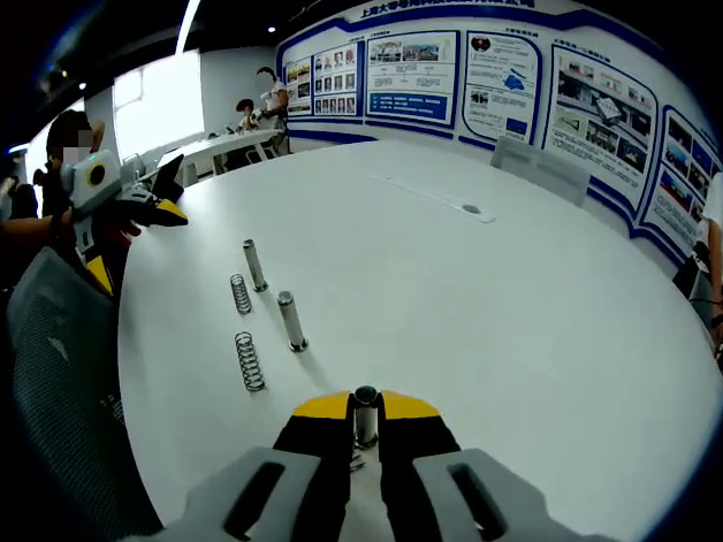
Estimate the distance that separates the spot at pixel (221, 178) and the spot at pixel (469, 256). I need it in cm. A rough figure will do.
70 centimeters

How far is the spot at pixel (549, 177) from where the picture was taken (cm)? A rough figure will do.
68 centimeters

How much depth separates the spot at pixel (221, 178) from the spot at pixel (309, 106) (cm)? A rough figure will do.
249 centimeters

how far away is the spot at pixel (469, 256) from the camera in this shot
I need it in cm. A rough figure will do.
31 centimeters

Identify the one closer to the camera: the spot at pixel (302, 83) or the spot at pixel (516, 351).
the spot at pixel (516, 351)

The spot at pixel (549, 177) from the spot at pixel (207, 124), distance (cm)? A rough figure will do.
456 centimeters

